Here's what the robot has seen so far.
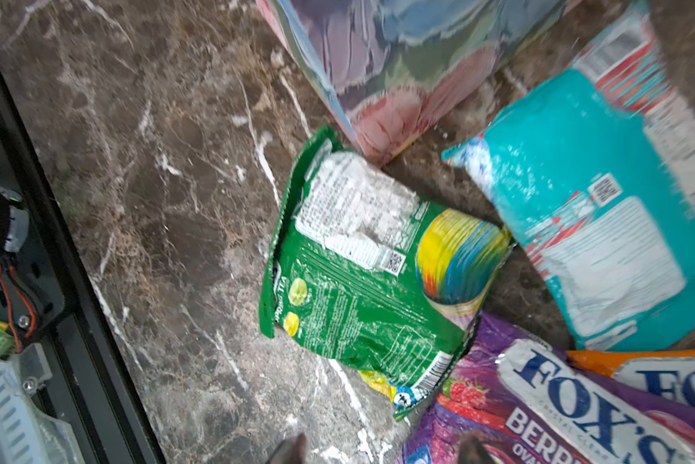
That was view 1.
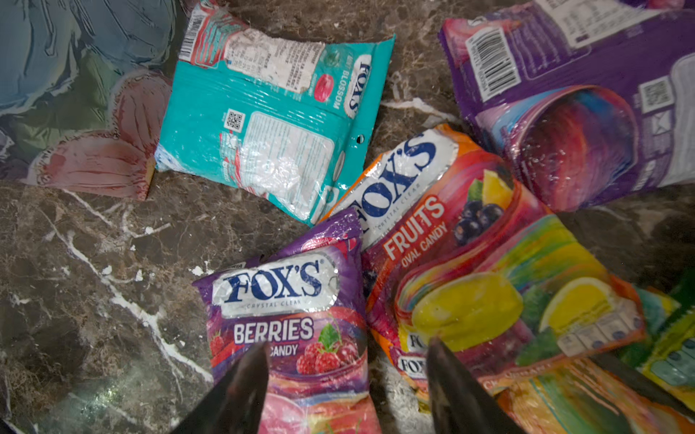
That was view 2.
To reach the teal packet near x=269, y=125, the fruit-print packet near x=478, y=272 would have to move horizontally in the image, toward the left.
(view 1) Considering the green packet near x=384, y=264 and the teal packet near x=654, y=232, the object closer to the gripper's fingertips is the green packet.
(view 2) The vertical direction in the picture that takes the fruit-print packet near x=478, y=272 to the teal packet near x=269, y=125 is up.
